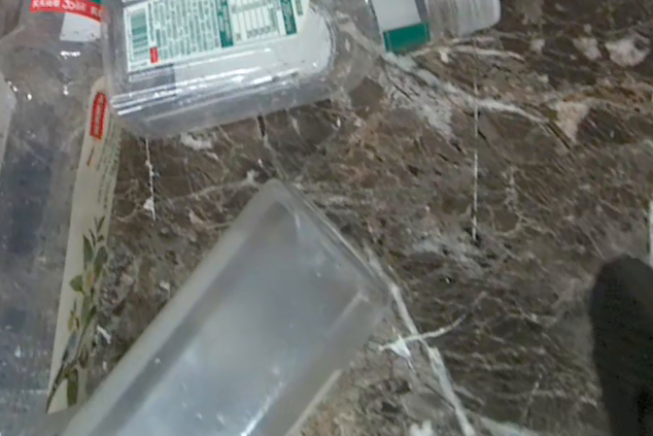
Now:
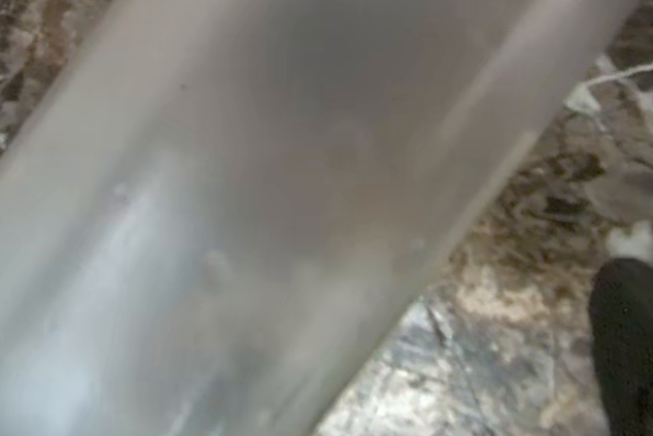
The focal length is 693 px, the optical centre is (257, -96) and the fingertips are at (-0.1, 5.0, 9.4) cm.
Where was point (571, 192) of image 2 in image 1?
[394, 400]
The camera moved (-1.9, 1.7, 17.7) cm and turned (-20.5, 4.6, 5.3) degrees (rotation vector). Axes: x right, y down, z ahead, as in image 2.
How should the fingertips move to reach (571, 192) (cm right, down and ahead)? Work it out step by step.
Same point in image 1: (394, 400)
Lens distortion: small
Corrected for the turn = (394, 400) rotated by (20.5, -4.6, -5.3) degrees = (347, 78)
Shift in x = 347 - 571 = -224 px
Pixels from centre = 347 - 257 = 90 px
Depth = (focal length * move right - pixels from centre * move ahead) / shift = (693 * (-1.9) - 90 * 17.7) / (-224) = (-1316.7 - 1593) / (-224) = -2909.7 / (-224) = 13.0 cm
Right of the camera: about 5.9 cm
Down from the camera: about 5.1 cm
Offset = (right, down, depth) - fingertips = (5.9, 5.1, 13.0) - (-0.1, 5.0, 9.4) = (6.0, 0.1, 3.6) cm
Would closing now pinch that exact spot? no
